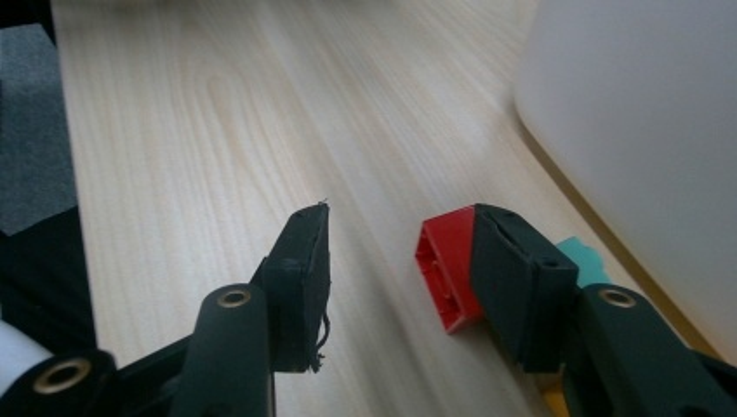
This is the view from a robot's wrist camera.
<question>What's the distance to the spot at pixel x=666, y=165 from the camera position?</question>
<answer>about 106 millimeters</answer>
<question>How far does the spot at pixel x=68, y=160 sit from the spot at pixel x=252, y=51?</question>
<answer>about 972 millimeters</answer>
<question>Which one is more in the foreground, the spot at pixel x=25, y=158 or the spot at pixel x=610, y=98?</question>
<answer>the spot at pixel x=610, y=98</answer>
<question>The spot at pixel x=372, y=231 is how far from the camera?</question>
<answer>about 150 millimeters</answer>
